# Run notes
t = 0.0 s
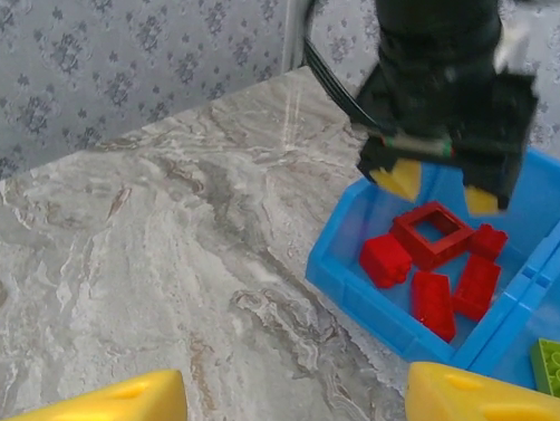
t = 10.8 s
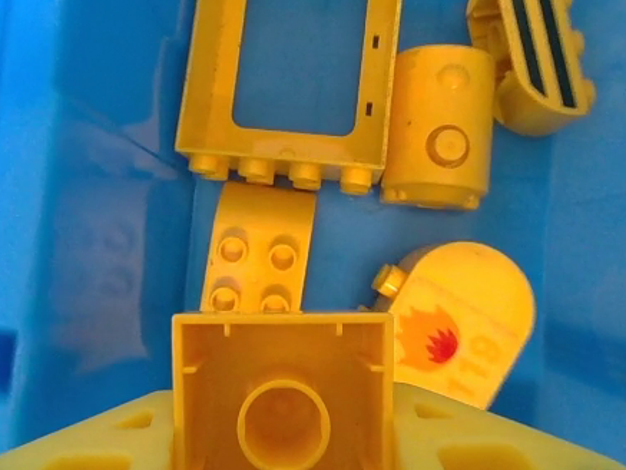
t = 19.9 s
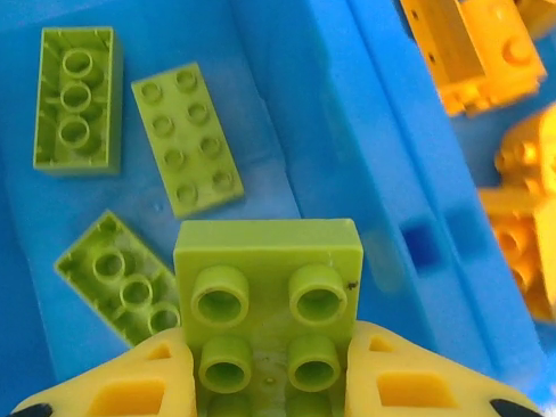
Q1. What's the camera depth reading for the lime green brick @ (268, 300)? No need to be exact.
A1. 0.08 meters.

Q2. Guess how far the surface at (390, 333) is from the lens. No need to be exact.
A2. 0.09 meters.

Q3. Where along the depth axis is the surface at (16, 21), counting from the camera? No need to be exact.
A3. 0.20 meters.

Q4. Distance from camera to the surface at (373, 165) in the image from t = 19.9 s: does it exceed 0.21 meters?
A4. No.

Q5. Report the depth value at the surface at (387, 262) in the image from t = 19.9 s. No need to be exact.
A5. 0.11 meters.

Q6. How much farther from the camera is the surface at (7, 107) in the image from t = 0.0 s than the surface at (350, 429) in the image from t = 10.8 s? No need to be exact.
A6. 0.44 meters.

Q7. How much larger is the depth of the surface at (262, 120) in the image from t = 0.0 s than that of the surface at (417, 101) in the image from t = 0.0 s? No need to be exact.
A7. 0.41 meters.

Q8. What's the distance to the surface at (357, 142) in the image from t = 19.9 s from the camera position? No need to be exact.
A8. 0.10 meters.

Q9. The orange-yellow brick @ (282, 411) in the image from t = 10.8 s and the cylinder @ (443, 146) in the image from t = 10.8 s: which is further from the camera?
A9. The cylinder.

